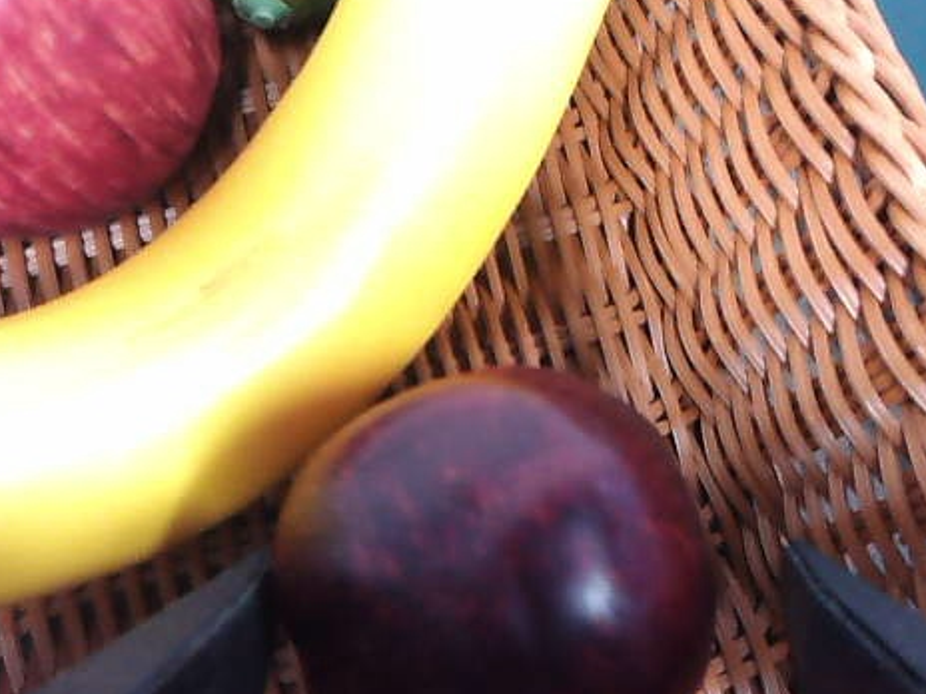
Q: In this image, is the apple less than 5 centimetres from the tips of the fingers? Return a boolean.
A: false
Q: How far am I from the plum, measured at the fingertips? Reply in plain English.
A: 2.6 centimetres from the fingertips.
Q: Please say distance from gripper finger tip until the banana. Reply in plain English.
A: Distance is 6.0 centimetres.
